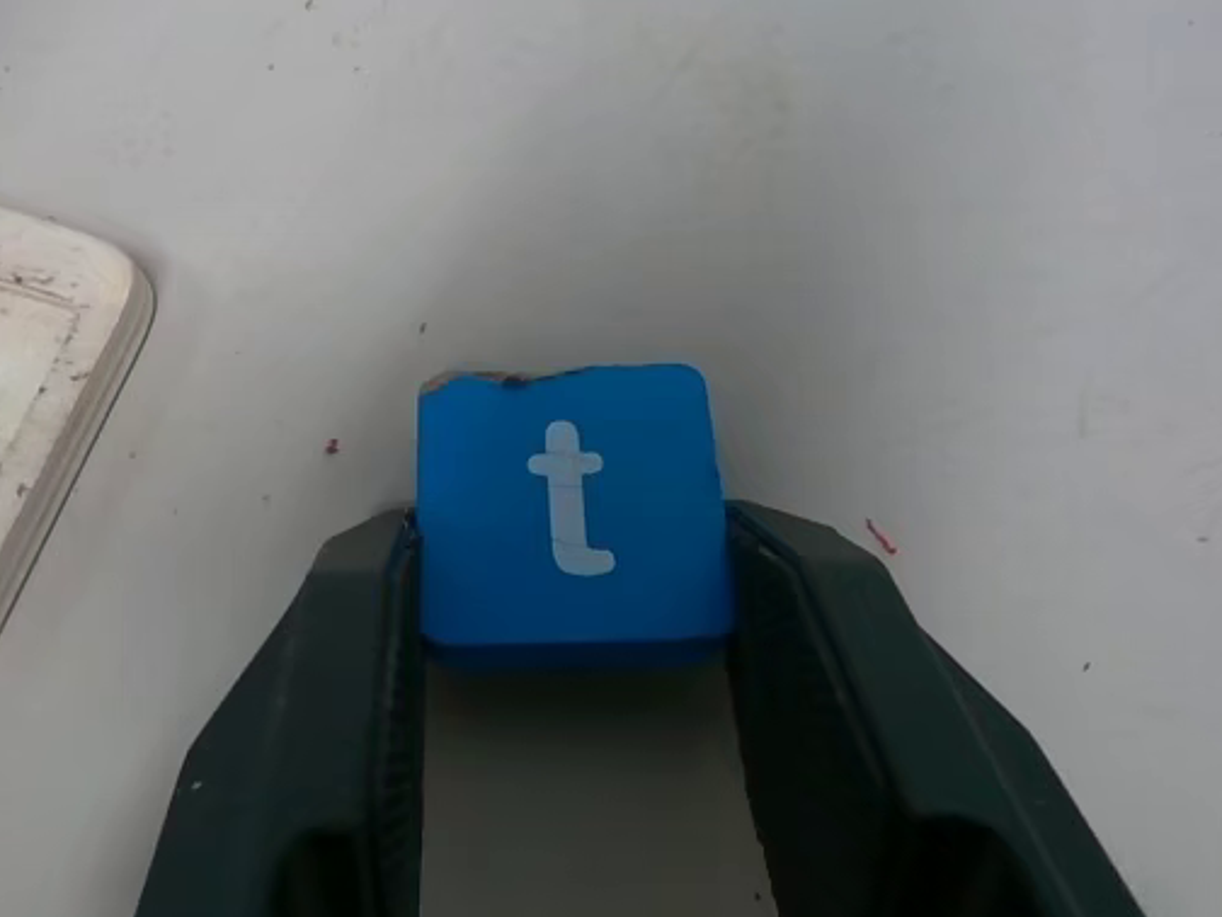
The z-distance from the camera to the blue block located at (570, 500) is 9 cm.
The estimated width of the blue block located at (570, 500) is 3 cm.
